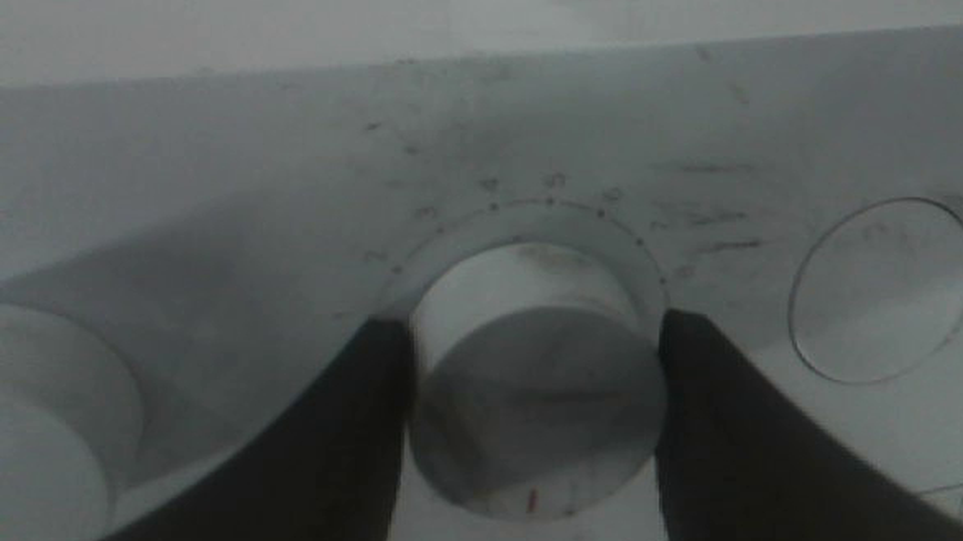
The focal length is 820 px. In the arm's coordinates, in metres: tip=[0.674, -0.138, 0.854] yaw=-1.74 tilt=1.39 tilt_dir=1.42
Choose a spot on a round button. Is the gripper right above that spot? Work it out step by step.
Round button: at (884, 290)
Where the gripper would land: (526, 377)
Gap right in the image ≈ -0.009 m (measured parallel to the ground, though from here the point appears right of the landing spot)
Gap up in the image ≈ 0.004 m
Image right, in the arm's axes = (cos(yaw), sin(yaw)) = (cos(-1.74), sin(-1.74)) = (-0.168, -0.986)
Image up, in the arm's axes = (-sin(yaw), cos(yaw)) = (0.986, -0.168)
Move = gap right * image right + gap up * image up = -0.009 * (-0.168, -0.986) + 0.004 * (0.986, -0.168) = (0.005, 0.008) m
Target = tip + move = (0.674, -0.138) + (0.005, 0.008) = (0.679, -0.130) m
Distance to move = sqrt(0.005^2 + 0.008^2) = 0.009 m
Lined up (within 0.02 m)? 0.009 < 0.02, so yes
